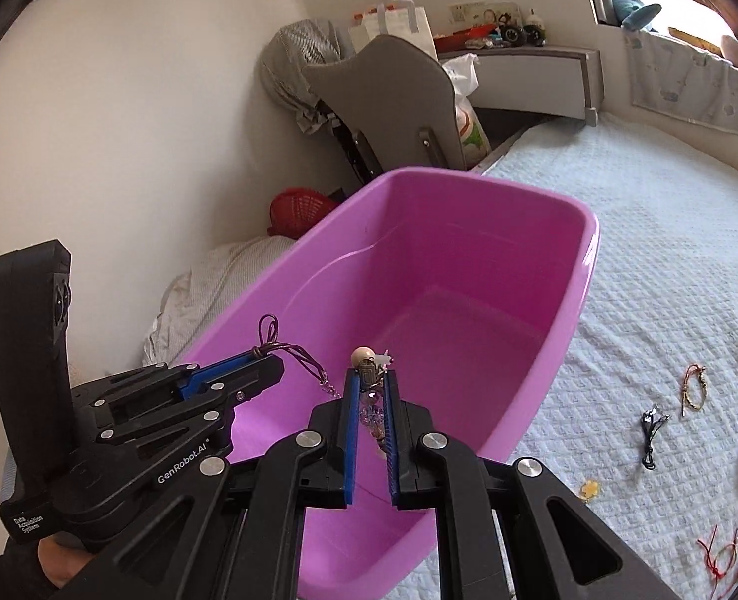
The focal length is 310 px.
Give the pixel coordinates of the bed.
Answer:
(666, 270)

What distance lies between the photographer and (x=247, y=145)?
0.99 m

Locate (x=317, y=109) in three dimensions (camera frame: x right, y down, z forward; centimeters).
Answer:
(-18.7, -69.6, 95.0)

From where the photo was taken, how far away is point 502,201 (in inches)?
10.99

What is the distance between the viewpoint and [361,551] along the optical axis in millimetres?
242

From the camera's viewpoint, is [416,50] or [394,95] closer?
[416,50]

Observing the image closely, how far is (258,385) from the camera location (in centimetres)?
15.7

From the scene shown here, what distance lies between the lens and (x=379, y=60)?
525mm

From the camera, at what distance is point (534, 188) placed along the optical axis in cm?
24.9

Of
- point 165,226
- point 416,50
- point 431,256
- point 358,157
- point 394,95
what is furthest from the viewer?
point 358,157

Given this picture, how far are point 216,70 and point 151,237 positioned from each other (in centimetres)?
66.7

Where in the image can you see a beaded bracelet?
(368, 370)

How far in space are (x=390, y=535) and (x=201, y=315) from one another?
79.3 centimetres

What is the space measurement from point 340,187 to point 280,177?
0.30 metres

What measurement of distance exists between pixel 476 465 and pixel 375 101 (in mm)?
827

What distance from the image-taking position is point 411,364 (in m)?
0.38

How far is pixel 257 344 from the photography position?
0.954ft

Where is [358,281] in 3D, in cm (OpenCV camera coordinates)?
(-1.2, -2.2, 36.6)

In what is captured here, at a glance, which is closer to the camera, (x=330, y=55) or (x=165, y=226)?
(x=330, y=55)
